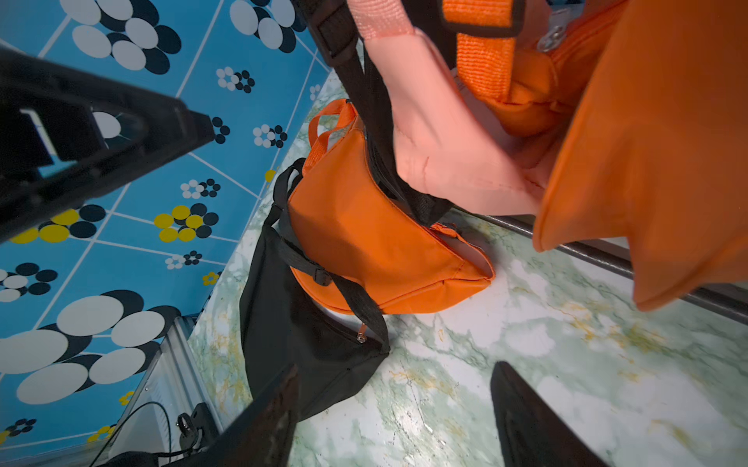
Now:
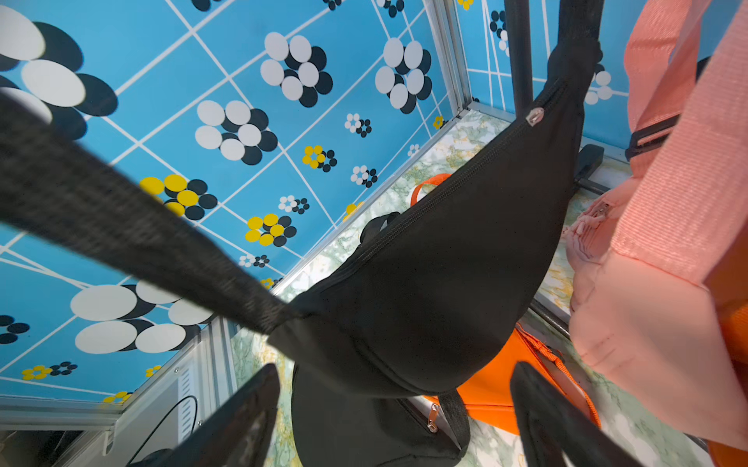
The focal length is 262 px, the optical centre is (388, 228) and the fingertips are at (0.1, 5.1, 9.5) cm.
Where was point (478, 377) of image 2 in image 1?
[382, 274]
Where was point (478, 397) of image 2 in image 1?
[388, 295]
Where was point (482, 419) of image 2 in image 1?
[398, 312]
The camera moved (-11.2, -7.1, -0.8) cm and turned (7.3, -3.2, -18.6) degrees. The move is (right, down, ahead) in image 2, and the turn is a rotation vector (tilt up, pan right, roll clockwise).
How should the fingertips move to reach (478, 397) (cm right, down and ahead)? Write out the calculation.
Match in image 1: (388, 295)
Lens distortion: small
With the camera's turn undone = (388, 295) rotated by (-7.3, 3.2, 18.6) degrees = (375, 330)
Disparity in x = 375 − 478 = -103 px
Pixels from centre = 375 − 388 = -13 px
Depth = (focal length × move right − pixels from centre × move ahead) ÷ disparity = (262 × (-11.2) − (-13) × (-0.8)) ÷ (-103) = (-2934.4 − 10.4) ÷ (-103) = -2944.8 ÷ (-103) = 28.6 cm
Right of the camera ≈ 9.8 cm
Down from the camera ≈ 17.4 cm
From the fingertips = (right, down, depth) − fingertips = (9.8, 17.4, 28.6) − (0.1, 5.1, 9.5) = (9.7, 12.3, 19.1) cm
Between the fingers? no
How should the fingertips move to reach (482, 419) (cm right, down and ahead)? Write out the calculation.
Match in image 1: (398, 312)
Lens distortion: small
With the camera's turn undone = (398, 312) rotated by (-7.3, 3.2, 18.6) degrees = (379, 351)
Disparity in x = 379 − 482 = -103 px
Pixels from centre = 379 − 388 = -9 px
Depth = (focal length × move right − pixels from centre × move ahead) ÷ disparity = (262 × (-11.2) − (-9) × (-0.8)) ÷ (-103) = (-2934.4 − 7.2) ÷ (-103) = -2941.6 ÷ (-103) = 28.6 cm
Right of the camera ≈ 10.2 cm
Down from the camera ≈ 19.6 cm
From the fingertips = (right, down, depth) − fingertips = (10.2, 19.6, 28.6) − (0.1, 5.1, 9.5) = (10.1, 14.5, 19.1) cm
Between the fingers? no
